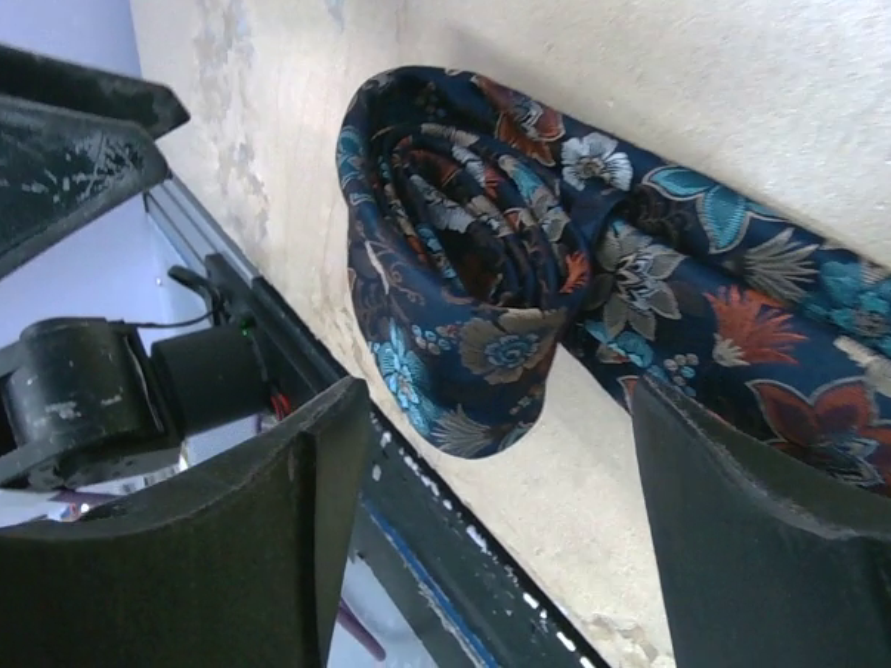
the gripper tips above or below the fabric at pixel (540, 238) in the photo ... below
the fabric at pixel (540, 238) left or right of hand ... right
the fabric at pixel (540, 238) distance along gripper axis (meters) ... 0.041
